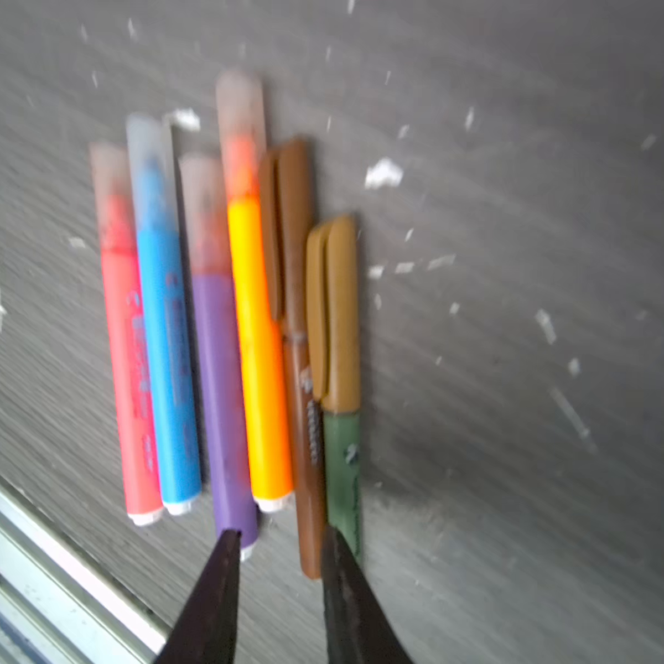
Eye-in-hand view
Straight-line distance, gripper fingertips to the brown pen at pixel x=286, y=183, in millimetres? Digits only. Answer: 96
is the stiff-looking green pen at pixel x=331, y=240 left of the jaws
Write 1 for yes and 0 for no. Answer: 0
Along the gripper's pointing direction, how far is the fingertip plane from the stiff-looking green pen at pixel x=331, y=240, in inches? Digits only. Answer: 2.0
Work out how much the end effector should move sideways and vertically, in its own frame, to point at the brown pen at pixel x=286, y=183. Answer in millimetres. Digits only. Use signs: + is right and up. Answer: 2, 75
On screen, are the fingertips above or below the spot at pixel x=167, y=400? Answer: below
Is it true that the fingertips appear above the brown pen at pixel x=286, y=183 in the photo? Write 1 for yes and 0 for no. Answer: 0
